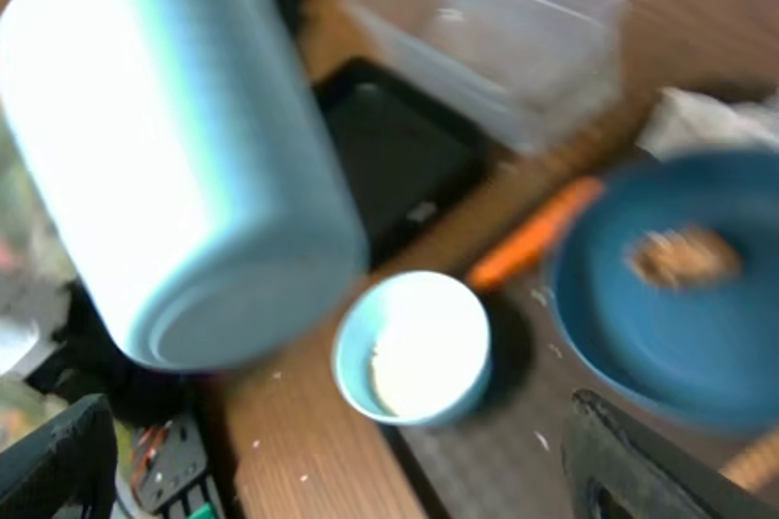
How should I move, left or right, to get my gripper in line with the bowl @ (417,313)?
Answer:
Right.
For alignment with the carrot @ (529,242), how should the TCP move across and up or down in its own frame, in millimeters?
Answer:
Right 144 millimetres and down 126 millimetres.
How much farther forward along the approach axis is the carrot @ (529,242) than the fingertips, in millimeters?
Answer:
~341 millimetres.
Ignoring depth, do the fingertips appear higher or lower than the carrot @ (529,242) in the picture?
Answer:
Lower.
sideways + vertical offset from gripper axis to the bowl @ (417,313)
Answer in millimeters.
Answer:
Right 57 millimetres and down 180 millimetres.
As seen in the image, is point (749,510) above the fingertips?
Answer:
No.
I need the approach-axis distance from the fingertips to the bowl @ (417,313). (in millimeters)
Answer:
~322 millimetres.
